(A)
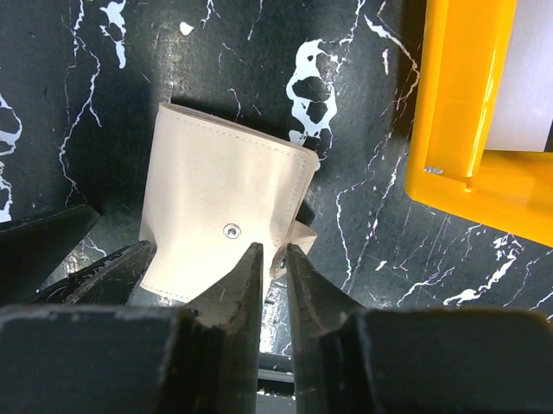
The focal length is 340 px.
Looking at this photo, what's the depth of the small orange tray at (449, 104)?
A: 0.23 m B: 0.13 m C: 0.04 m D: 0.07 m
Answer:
B
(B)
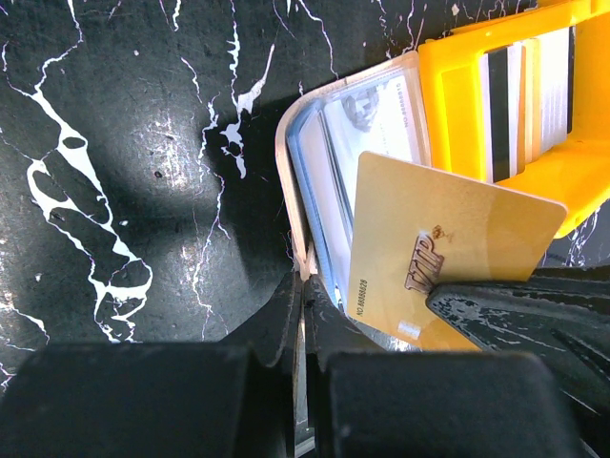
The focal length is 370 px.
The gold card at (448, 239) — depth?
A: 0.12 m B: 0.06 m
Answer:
A
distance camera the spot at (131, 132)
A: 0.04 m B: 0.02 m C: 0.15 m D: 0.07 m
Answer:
C
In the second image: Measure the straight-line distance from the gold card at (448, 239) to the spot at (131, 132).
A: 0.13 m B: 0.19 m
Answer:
A
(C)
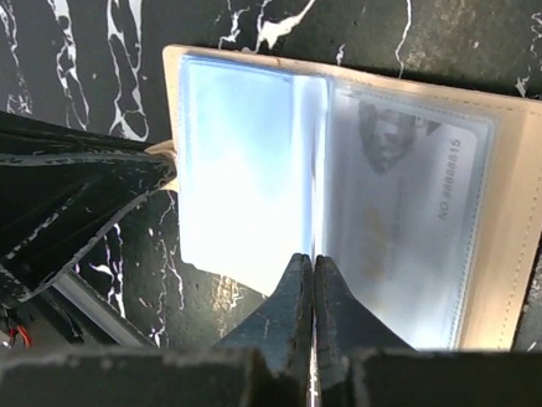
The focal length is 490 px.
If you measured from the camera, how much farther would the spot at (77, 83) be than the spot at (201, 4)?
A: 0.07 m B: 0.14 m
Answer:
A
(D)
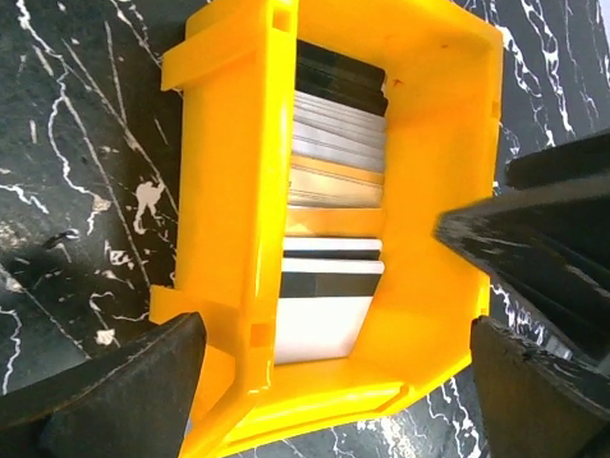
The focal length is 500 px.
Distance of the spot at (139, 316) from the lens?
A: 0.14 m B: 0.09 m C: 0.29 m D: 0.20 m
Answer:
D
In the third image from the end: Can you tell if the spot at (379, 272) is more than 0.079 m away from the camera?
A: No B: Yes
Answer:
B
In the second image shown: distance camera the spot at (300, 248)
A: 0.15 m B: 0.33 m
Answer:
A
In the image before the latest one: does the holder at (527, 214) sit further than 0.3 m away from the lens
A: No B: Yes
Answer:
A
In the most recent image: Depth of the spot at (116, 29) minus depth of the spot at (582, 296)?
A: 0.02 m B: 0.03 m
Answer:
B
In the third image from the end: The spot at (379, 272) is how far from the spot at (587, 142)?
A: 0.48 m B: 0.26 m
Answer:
B
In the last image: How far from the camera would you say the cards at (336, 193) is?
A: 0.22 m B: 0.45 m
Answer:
A
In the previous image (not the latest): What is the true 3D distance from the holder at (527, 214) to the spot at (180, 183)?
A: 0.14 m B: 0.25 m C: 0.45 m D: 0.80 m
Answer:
A
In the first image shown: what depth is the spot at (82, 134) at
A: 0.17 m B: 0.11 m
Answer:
A
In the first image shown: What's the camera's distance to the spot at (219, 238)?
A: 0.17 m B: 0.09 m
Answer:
A
